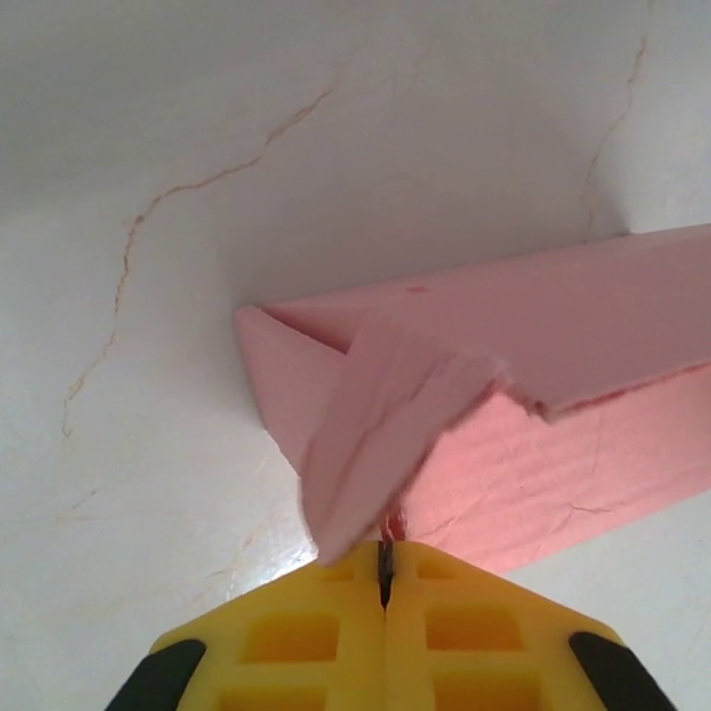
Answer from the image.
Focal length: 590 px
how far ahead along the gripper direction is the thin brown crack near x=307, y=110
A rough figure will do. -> 118 millimetres
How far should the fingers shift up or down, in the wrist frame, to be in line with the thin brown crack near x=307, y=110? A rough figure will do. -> 63 millimetres up
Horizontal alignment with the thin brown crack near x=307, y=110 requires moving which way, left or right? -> left
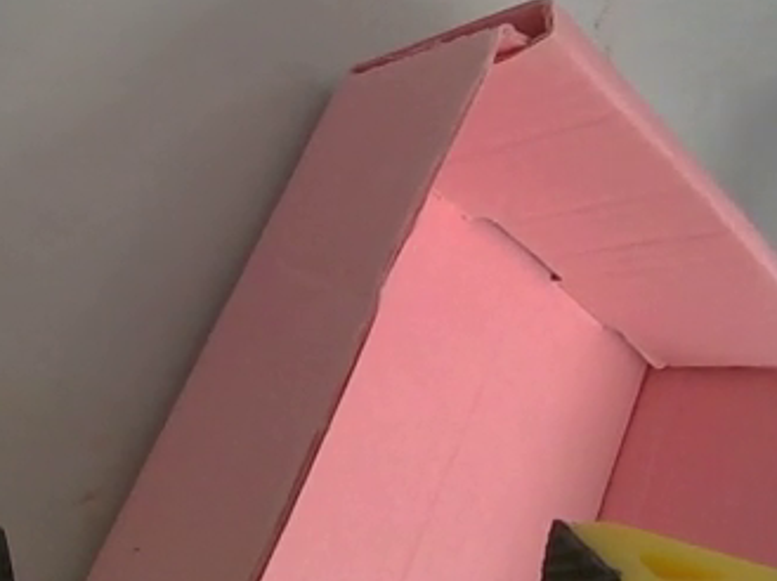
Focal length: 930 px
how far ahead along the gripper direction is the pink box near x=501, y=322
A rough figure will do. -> 86 millimetres
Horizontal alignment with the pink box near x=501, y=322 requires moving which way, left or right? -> right
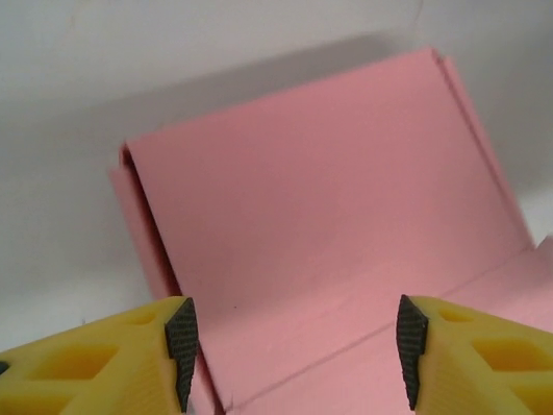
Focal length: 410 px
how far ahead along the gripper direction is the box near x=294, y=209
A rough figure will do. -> 67 millimetres
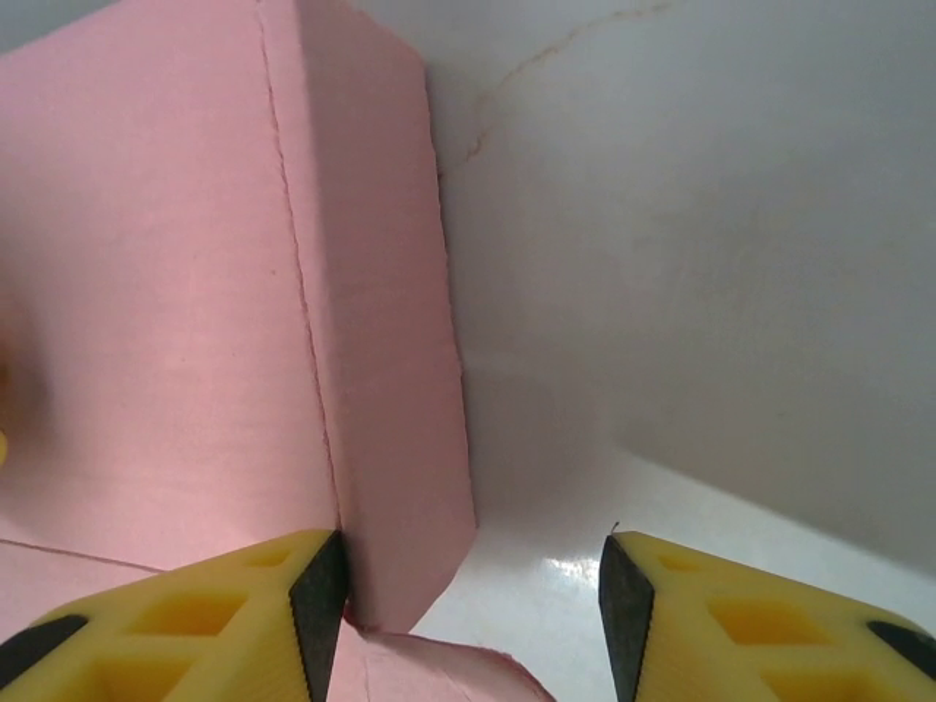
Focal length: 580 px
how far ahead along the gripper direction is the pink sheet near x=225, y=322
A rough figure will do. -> 17 millimetres
